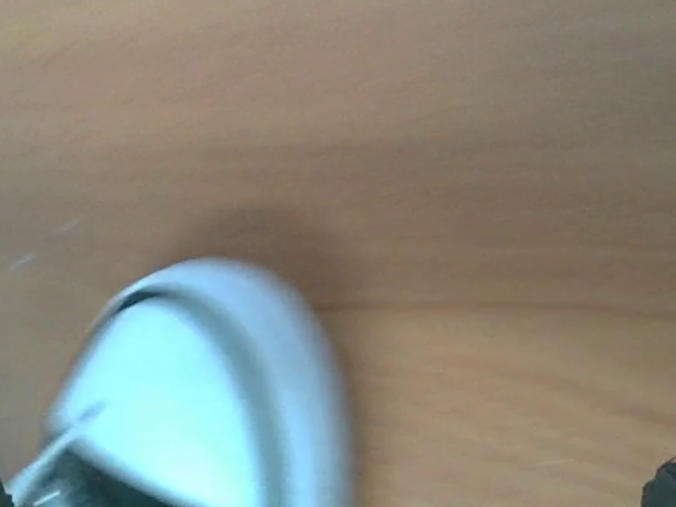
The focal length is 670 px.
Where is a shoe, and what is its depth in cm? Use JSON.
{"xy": [183, 501], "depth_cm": 16.2}
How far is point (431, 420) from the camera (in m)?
0.177
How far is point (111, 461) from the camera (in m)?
0.169
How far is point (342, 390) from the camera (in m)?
0.188
